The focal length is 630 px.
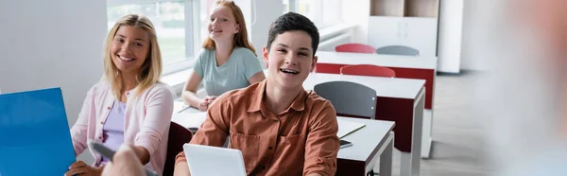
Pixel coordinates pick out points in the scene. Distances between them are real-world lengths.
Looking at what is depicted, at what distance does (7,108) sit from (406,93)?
8.60ft

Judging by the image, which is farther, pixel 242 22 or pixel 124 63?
pixel 242 22

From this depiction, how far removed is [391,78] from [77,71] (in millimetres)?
1873

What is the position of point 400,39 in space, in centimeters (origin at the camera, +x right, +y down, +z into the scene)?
(143, -60, 770)

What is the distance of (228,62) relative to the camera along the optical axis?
3.01 meters

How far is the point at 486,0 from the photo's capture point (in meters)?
0.21

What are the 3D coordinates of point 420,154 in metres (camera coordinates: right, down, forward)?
(0.81, 0.39, 3.73)

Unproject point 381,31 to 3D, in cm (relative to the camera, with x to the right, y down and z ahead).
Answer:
(120, -69, 774)

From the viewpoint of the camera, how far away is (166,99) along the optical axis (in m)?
1.98

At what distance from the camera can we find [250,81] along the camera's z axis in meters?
3.03

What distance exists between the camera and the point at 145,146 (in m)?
1.81

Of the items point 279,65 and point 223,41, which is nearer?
point 279,65

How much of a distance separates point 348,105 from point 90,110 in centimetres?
150

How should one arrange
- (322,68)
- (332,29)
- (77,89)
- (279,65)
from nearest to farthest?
(279,65)
(77,89)
(322,68)
(332,29)

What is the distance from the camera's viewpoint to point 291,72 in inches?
65.6

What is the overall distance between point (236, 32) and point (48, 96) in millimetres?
2060

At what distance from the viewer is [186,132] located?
2.03 m

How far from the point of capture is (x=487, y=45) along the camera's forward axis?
22 centimetres

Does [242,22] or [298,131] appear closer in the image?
[298,131]

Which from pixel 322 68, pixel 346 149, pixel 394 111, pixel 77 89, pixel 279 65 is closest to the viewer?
pixel 279 65

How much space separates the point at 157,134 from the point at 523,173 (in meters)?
1.73

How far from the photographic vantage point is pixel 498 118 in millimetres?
225

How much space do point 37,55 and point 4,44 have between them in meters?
0.17
